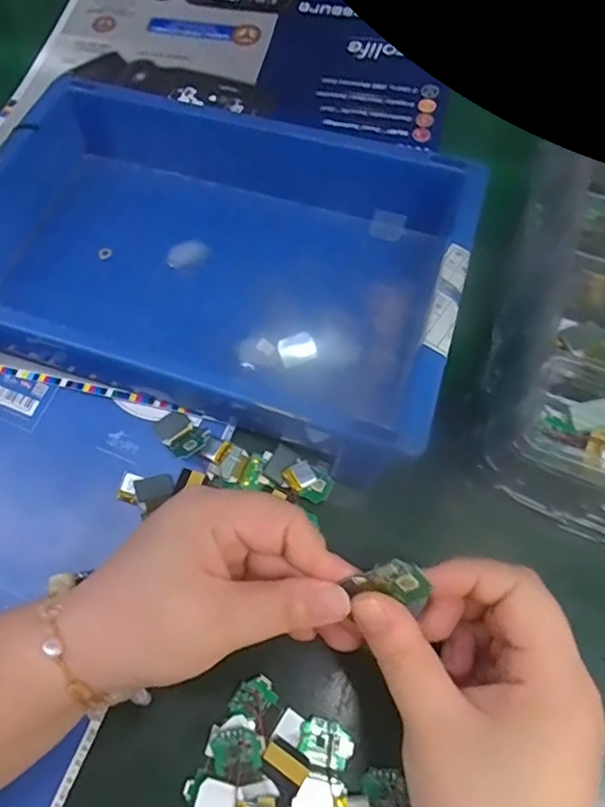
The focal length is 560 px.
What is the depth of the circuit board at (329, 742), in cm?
27.3
